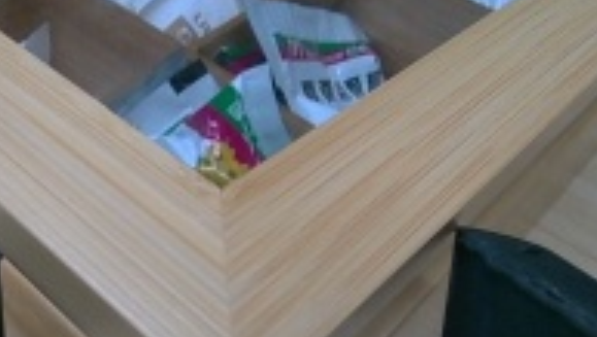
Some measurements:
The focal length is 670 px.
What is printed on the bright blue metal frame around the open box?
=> The frame around the box isn't bright blue metal; it is light brown wood with no printing visible on it.
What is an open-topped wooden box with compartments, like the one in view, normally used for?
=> It is normally used for storing and organising small items.
For this image, determine the depth of the sachets at (214,106). In mm, please. Answer in JSON.
=> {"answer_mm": 158}
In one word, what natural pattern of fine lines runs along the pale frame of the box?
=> Woodgrain
